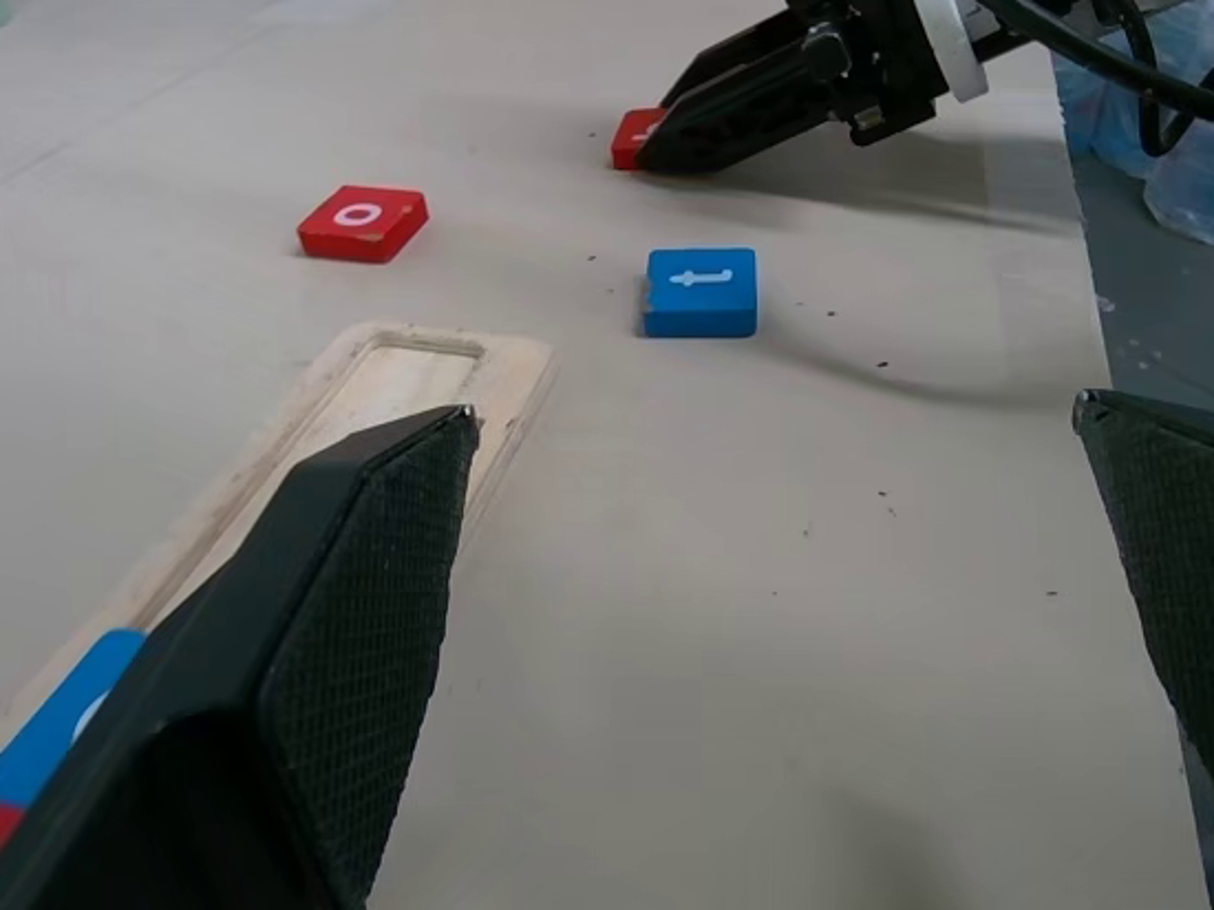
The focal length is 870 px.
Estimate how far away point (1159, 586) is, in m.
0.086
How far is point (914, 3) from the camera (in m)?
0.254
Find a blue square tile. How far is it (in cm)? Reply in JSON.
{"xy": [705, 297], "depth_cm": 23.6}
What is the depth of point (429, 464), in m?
0.089
